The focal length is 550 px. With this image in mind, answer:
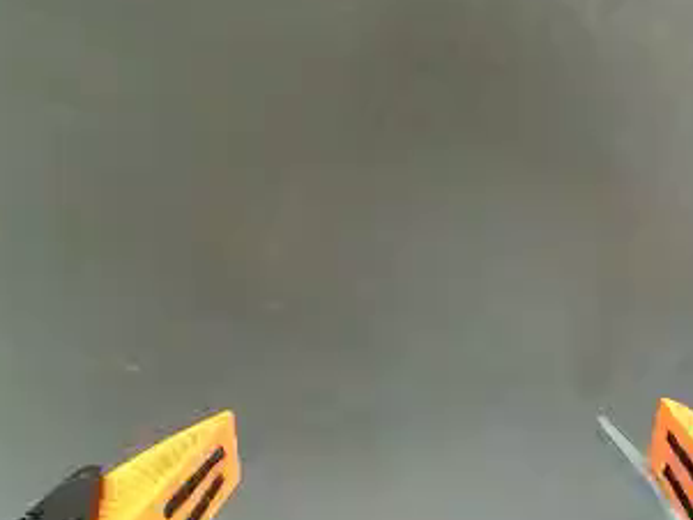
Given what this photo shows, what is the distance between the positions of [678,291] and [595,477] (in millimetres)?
99

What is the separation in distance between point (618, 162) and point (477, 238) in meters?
0.05

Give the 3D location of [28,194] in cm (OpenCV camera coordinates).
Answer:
(-9.8, -2.0, 19.1)

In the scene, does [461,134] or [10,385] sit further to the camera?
[10,385]

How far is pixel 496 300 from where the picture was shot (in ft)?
0.60

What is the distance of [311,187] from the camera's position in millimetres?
173

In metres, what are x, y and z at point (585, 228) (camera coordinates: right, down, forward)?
(0.075, -0.010, 0.164)

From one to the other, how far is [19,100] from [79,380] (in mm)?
110

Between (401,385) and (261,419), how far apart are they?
62 mm

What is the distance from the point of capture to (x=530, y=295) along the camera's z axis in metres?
0.18

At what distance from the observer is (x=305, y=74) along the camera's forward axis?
0.515 feet

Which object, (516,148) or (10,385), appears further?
(10,385)

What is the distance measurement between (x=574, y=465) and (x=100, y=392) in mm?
198

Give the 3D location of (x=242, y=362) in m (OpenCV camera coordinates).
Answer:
(-0.038, 0.039, 0.215)

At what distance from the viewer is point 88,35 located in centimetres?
16.2

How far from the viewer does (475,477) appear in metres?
0.23

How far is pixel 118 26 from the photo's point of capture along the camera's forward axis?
0.524ft

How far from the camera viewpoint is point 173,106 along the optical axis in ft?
0.55

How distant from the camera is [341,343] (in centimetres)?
20.3

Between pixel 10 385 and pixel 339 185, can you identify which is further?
pixel 10 385
